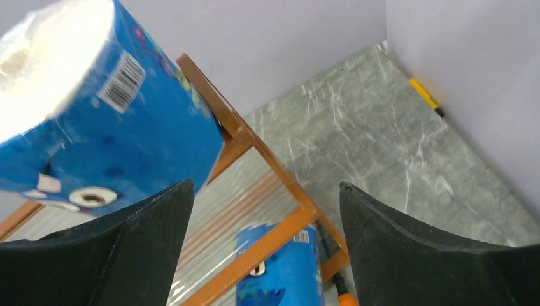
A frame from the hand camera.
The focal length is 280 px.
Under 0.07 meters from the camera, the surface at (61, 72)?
no
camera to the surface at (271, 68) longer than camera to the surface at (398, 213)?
yes
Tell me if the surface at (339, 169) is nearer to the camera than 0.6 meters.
yes
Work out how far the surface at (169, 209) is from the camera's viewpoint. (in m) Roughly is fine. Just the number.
0.12
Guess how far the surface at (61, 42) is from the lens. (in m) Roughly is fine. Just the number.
0.12
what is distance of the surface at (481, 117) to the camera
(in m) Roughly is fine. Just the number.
0.38
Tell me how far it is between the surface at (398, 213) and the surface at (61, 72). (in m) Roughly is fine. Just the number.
0.14
